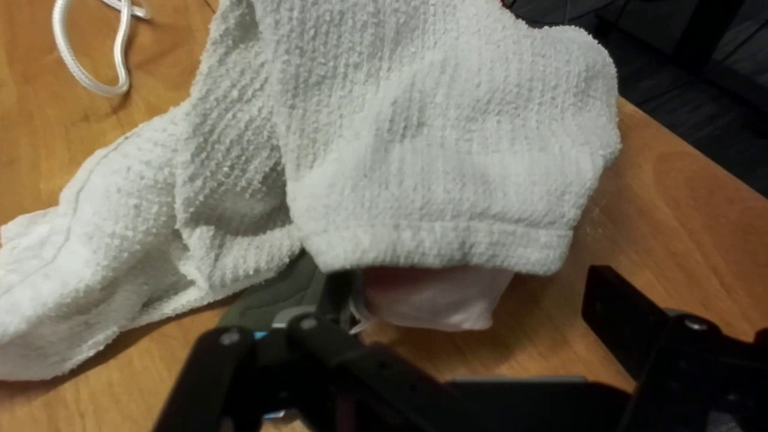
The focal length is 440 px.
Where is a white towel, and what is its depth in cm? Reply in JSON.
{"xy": [428, 108], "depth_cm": 14.5}
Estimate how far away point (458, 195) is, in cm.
13.4
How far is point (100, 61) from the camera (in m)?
0.322
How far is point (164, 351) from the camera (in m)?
0.206
